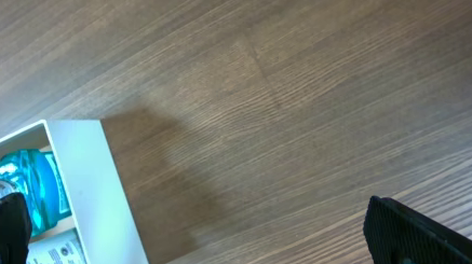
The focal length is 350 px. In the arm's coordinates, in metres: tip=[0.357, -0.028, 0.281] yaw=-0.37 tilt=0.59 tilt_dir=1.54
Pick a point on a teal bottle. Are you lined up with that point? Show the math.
Teal bottle: at (26, 168)
Where the gripper would land: (268, 148)
Offset right in the image ~ -0.200 m
Offset up in the image ~ -0.013 m
Image right, in the arm's axes = (cos(yaw), sin(yaw)) = (cos(-0.37), sin(-0.37)) = (0.932, -0.362)
Image up, in the arm's axes = (-sin(yaw), cos(yaw)) = (0.362, 0.932)
Move = offset right * image right + offset up * image up = -0.200 * (0.932, -0.362) + (-0.013) * (0.362, 0.932) = (-0.191, 0.060) m
Target = tip + move = (0.357, -0.028) + (-0.191, 0.060) = (0.166, 0.032) m
Length of the move = sqrt((-0.191)**2 + 0.060**2) = 0.200 m
Lined up (within 0.02 m)? 0.200 >= 0.02, so no
